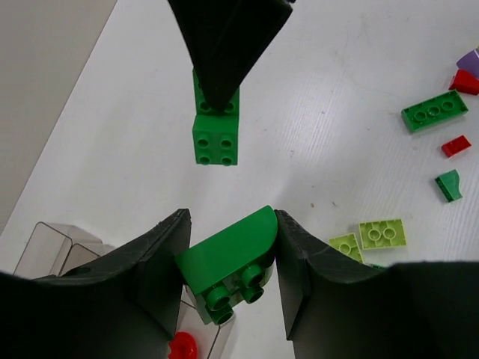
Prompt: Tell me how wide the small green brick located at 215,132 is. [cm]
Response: 2.9

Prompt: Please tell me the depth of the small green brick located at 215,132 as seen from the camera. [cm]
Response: 19.0

